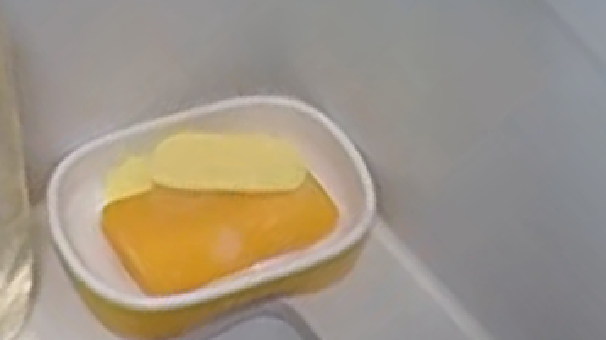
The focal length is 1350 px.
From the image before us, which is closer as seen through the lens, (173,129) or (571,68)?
(571,68)

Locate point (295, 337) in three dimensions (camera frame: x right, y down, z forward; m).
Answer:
(-0.004, 0.077, 0.622)

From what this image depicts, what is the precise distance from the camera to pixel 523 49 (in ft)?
1.684

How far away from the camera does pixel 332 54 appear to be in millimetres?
623

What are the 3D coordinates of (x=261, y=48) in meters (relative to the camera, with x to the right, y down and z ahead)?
(-0.020, -0.059, 0.652)

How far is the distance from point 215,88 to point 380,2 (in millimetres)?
123

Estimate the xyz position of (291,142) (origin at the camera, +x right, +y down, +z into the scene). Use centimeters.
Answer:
(-0.5, -1.3, 64.6)

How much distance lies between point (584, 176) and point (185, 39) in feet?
0.747

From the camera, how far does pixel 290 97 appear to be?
656 millimetres

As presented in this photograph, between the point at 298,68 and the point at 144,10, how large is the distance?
0.080 metres

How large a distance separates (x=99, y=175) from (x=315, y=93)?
0.365ft

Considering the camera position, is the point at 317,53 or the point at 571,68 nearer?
the point at 571,68

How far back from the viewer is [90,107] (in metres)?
0.678

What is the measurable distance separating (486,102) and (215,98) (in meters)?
0.171

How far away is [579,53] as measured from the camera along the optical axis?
1.600 ft

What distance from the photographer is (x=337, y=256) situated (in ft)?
2.035

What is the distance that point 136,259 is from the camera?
61.1cm

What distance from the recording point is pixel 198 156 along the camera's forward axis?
63.7cm

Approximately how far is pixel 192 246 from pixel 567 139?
0.186m

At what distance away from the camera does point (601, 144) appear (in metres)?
0.497
